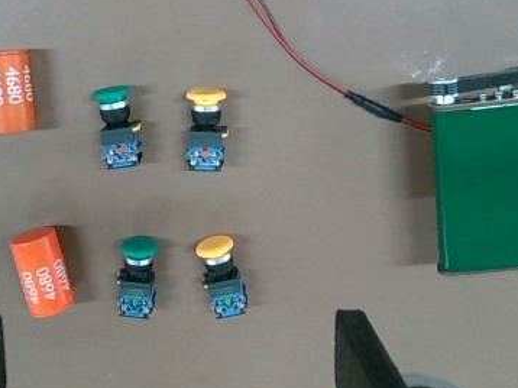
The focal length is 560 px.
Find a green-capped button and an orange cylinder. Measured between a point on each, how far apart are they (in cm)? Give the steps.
Green-capped button: pixel (138, 248), depth ≈ 57.0 cm
Orange cylinder: pixel (6, 67), depth ≈ 53.1 cm
Gap in the image plane ≈ 21.7 cm
Depth gap = 57.0 - 53.1 = 3.9 cm
Straight-line distance = √(gap in the image plane² + depth gap²) = √(21.7² + 3.9²) = 22.0 cm
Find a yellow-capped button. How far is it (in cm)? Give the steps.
Position in the image: (211, 248)
Edges: (195, 251), (233, 243)
Apparent size = √((233 - 195)² + (251 - 243)²) = 39 px
Real size ≈ 3.9 cm
Depth = focal length · real size / apparent size = 560 · 3.9 / 39 = 56.0 cm
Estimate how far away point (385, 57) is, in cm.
55.0
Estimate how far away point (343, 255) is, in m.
0.58
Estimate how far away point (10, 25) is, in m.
0.56
